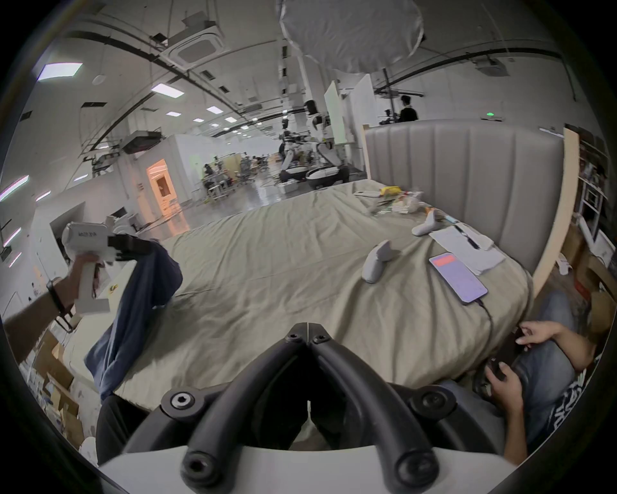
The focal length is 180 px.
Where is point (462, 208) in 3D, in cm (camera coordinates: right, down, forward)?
(52.4, -13.2, 46.9)

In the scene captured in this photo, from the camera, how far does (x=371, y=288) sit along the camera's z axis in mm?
381

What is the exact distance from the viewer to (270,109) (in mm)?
6299

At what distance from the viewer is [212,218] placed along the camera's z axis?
3.440 m

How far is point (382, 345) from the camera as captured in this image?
0.863 ft

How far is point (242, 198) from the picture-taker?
4.369 meters

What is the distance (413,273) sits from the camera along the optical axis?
0.383 m

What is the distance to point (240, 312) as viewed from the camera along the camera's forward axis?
0.395 metres

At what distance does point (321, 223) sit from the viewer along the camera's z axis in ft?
2.358

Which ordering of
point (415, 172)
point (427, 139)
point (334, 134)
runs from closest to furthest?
point (427, 139), point (415, 172), point (334, 134)

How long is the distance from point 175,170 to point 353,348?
8.197 metres

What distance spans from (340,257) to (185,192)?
25.612 feet

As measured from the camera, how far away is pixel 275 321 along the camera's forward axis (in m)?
0.359

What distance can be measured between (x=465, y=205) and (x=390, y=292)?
431 mm

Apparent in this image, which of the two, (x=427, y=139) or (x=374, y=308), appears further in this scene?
(x=427, y=139)

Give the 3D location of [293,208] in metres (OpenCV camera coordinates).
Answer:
(-0.080, -0.207, 0.953)

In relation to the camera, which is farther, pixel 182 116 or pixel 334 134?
pixel 182 116

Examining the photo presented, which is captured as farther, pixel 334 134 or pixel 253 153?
pixel 253 153

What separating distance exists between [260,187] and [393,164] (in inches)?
187.45

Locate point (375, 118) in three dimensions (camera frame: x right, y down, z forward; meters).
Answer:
(0.979, -1.895, 2.137)

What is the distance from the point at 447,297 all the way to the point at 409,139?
667mm

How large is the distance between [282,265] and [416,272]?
363mm

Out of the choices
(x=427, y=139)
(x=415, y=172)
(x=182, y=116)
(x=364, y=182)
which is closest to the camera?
(x=427, y=139)
